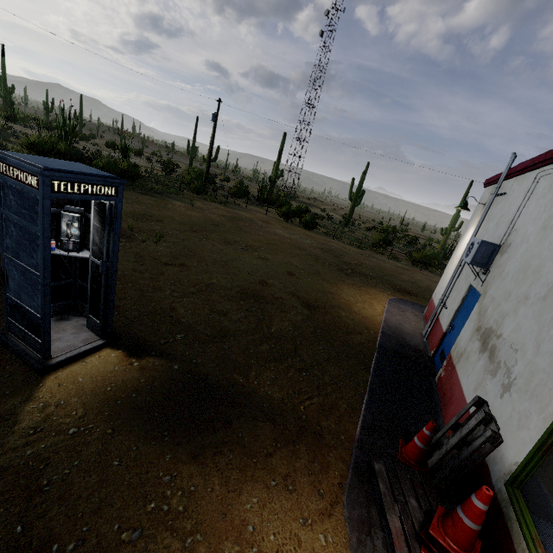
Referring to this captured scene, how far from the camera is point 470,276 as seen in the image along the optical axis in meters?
6.89

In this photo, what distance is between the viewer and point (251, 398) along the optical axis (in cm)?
434

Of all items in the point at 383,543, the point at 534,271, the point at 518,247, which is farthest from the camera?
the point at 518,247

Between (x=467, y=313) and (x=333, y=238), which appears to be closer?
(x=467, y=313)

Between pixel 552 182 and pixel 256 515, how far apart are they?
21.6 ft

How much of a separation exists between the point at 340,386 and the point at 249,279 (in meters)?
5.03

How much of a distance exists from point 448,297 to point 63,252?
891cm

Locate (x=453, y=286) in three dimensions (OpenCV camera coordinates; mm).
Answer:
(4930, 277, 7715)

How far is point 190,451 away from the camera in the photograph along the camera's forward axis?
3.36 metres

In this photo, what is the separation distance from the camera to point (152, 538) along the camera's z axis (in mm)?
2518

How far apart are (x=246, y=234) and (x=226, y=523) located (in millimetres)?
14061

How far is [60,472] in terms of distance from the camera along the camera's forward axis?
2.80m

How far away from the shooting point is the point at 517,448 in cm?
298

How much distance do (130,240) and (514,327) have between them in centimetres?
1042

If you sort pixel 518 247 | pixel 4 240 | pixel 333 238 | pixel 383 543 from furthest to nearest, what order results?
pixel 333 238 → pixel 518 247 → pixel 4 240 → pixel 383 543

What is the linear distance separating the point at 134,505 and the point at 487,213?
960 centimetres

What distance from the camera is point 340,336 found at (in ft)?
23.8

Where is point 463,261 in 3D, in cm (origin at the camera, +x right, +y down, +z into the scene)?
(547, -44, 809)

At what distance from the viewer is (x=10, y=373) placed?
367 centimetres

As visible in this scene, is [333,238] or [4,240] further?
[333,238]

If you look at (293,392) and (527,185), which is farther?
(527,185)

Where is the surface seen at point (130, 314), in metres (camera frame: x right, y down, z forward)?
(-2.98, 0.76, 5.62)

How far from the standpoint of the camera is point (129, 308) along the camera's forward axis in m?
5.79
